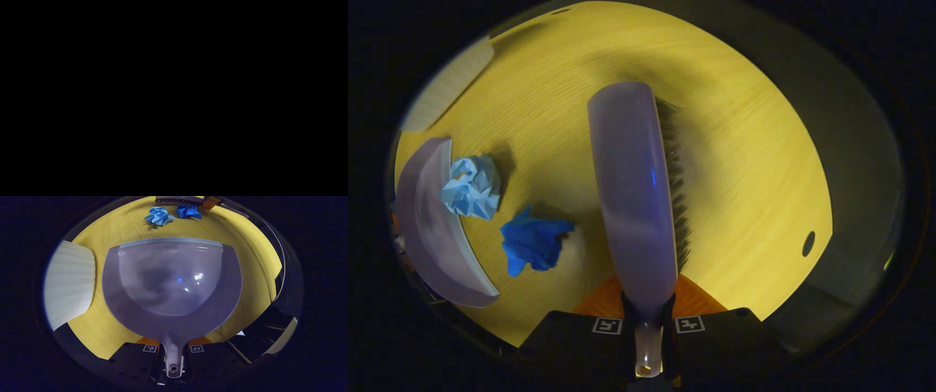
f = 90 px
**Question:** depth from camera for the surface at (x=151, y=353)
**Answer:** ~6.6 cm

